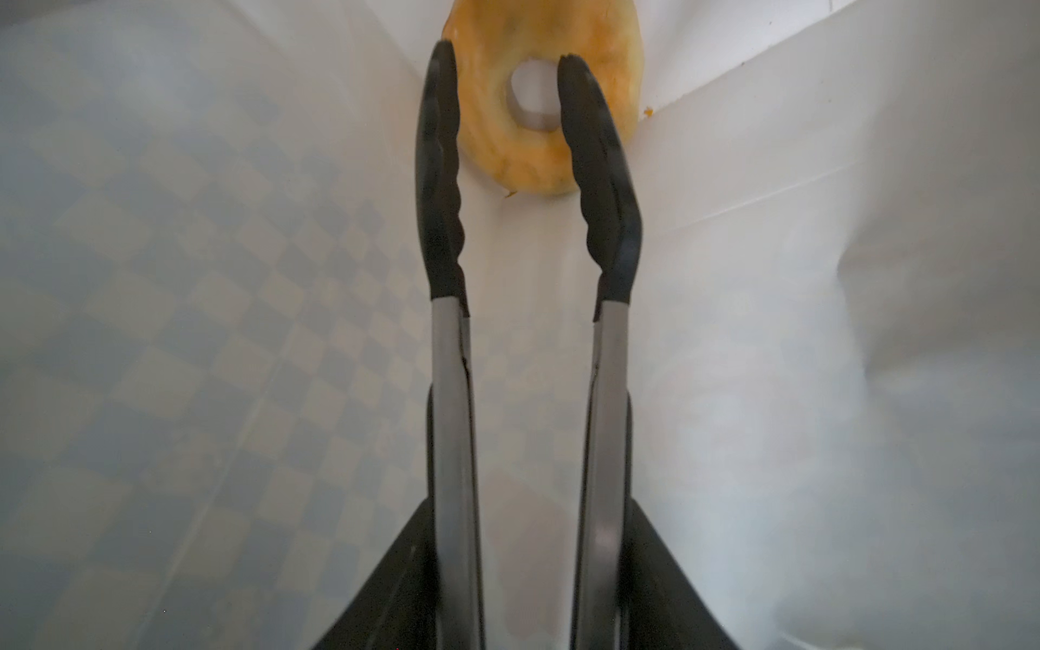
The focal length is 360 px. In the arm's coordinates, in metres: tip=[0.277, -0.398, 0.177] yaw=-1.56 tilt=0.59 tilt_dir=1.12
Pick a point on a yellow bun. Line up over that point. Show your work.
Yellow bun: pixel (500, 32)
Spot straight below the gripper: (653, 350)
Error right in the image ≈ -0.057 m
Error up in the image ≈ 0.148 m
Image right, in the arm's axes = (cos(yaw), sin(yaw)) = (cos(-1.56), sin(-1.56)) = (0.011, -1.000)
Image up, in the arm's axes = (-sin(yaw), cos(yaw)) = (1.000, 0.011)
Move = error right × image right + error up × image up = -0.057 × (0.011, -1.000) + 0.148 × (1.000, 0.011) = (0.147, 0.059) m
Goal = tip + move = (0.277, -0.398) + (0.147, 0.059) = (0.424, -0.339) m
Length of the move = √(0.147² + 0.059²) = 0.158 m
Lined up already (within 0.02 m)? 0.158 ≥ 0.02, so no
